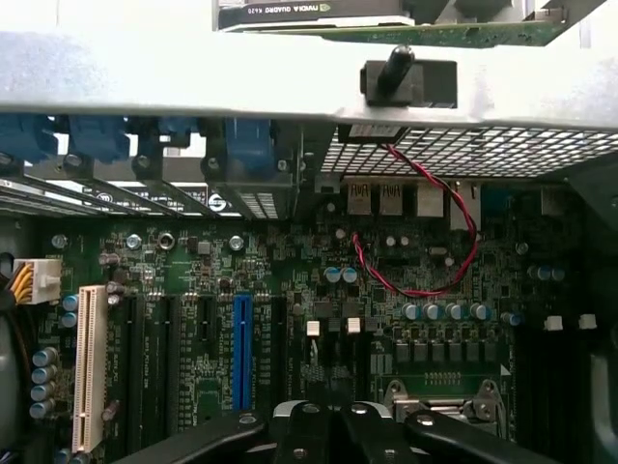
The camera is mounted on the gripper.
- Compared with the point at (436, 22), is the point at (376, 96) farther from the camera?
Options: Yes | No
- No
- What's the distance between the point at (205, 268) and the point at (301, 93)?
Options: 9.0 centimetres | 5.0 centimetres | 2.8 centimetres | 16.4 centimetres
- 16.4 centimetres
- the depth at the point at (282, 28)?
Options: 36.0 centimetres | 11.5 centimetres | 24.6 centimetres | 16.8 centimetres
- 16.8 centimetres
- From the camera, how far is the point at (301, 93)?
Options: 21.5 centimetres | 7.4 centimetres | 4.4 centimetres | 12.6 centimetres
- 7.4 centimetres
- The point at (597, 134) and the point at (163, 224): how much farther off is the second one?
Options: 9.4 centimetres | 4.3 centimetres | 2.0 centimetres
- 9.4 centimetres
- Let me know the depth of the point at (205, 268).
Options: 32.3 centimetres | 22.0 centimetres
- 22.0 centimetres
